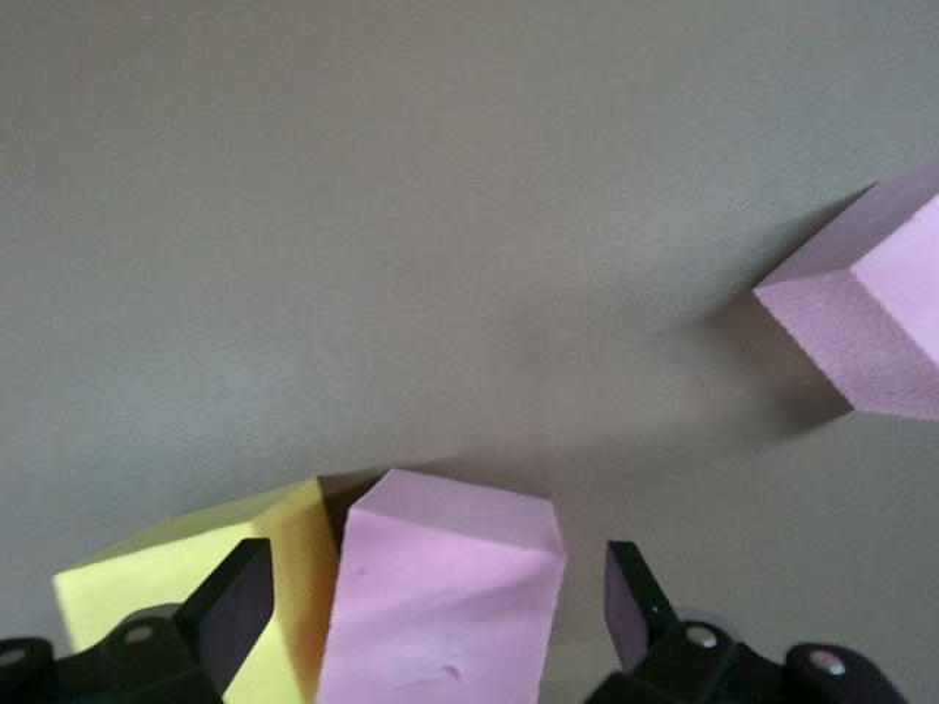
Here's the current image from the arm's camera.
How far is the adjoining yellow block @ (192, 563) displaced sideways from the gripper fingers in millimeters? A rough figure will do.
Left 71 mm.
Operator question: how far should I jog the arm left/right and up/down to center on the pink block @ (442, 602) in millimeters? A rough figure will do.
Right 1 mm, then down 6 mm.
